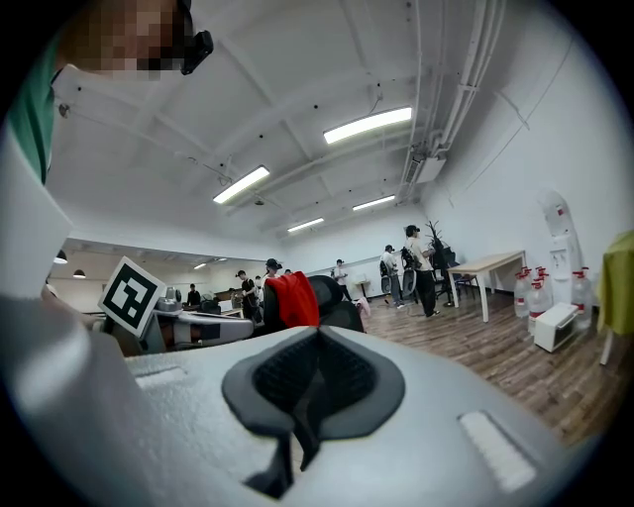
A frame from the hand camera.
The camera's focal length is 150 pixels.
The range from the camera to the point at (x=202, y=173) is 2.6 m.
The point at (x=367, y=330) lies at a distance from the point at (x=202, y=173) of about 4.9 m.
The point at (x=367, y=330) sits 2.7 m from the camera.
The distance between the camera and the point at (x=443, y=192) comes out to 3.3 m.
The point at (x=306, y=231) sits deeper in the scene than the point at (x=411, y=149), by 4.1 m.
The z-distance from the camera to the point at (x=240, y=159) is 2.7 m.
